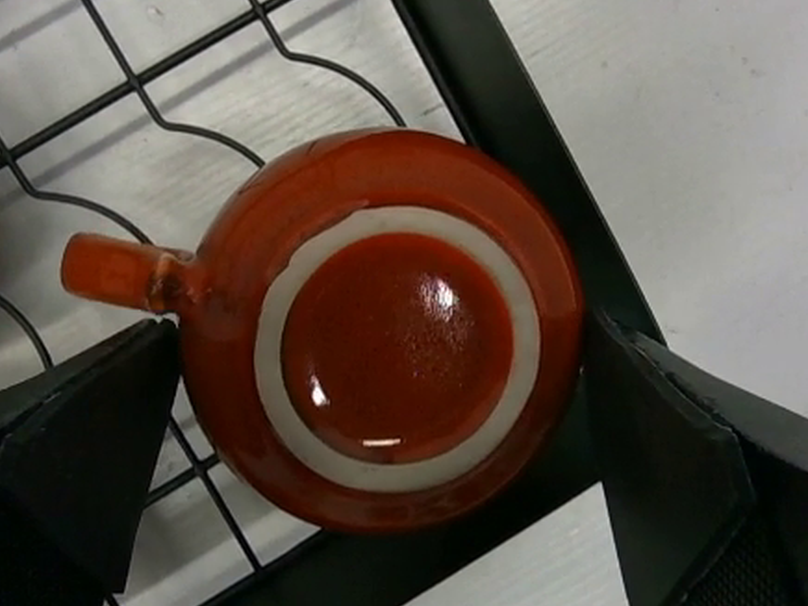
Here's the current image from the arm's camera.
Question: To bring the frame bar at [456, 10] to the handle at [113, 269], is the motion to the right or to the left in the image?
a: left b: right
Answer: a

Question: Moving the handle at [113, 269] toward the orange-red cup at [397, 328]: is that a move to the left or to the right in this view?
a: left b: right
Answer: b

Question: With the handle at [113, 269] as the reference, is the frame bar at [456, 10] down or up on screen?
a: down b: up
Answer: b

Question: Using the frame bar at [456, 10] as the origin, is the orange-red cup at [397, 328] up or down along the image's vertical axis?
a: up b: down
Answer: b

